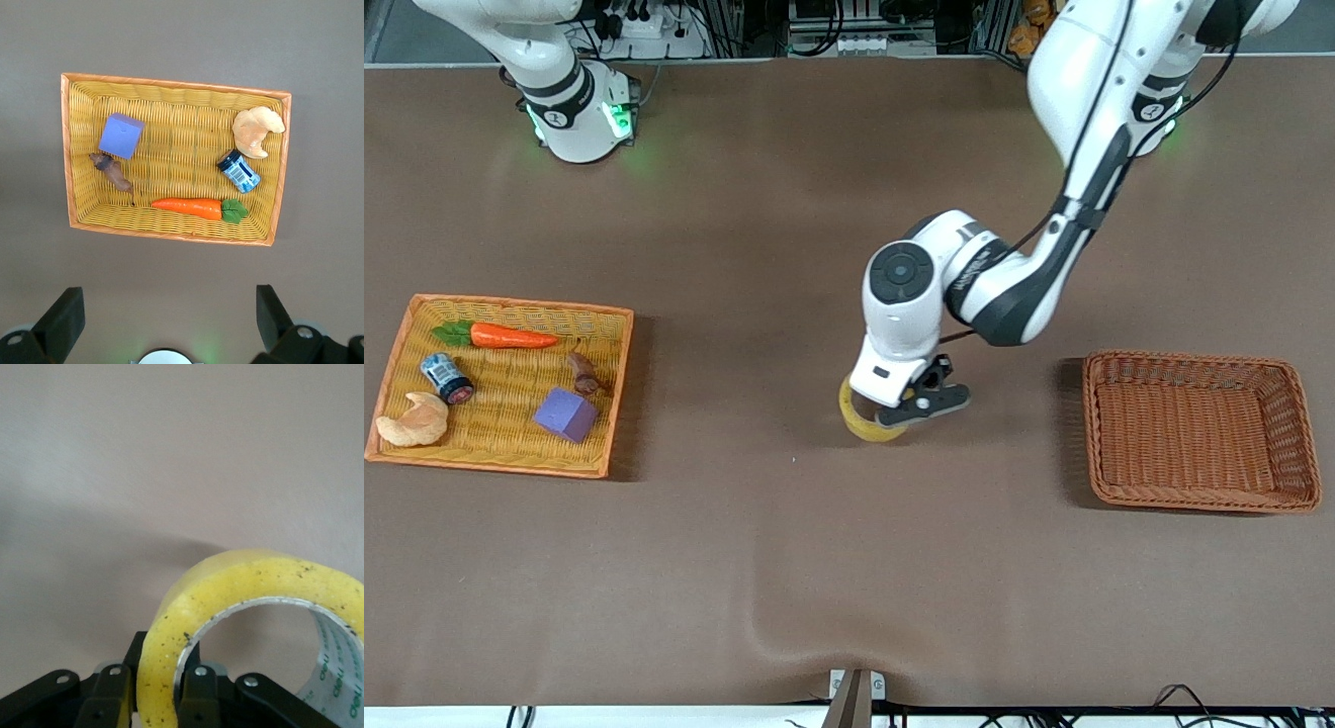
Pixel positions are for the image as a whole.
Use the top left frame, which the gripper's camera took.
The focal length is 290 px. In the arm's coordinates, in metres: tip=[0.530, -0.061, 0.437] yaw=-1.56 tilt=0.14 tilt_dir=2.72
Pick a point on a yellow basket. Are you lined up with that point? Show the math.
Yellow basket: at (67, 152)
Going straight down, the gripper lands at: (195, 161)
Gap right in the picture ≈ -0.225 m
Gap up in the picture ≈ 0.029 m
Picture right, in the arm's axes = (cos(yaw), sin(yaw)) = (cos(-1.56), sin(-1.56)) = (0.011, -1.000)
Picture up, in the arm's axes = (-sin(yaw), cos(yaw)) = (1.000, 0.011)
Move = gap right × picture right + gap up × picture up = -0.225 × (0.011, -1.000) + 0.029 × (1.000, 0.011) = (0.027, 0.225) m
Target = tip + move = (0.530, -0.061) + (0.027, 0.225) = (0.557, 0.164) m
Distance to move = √(0.027² + 0.225²) = 0.227 m
Lined up (within 0.02 m)? 0.227 ≥ 0.02, so no
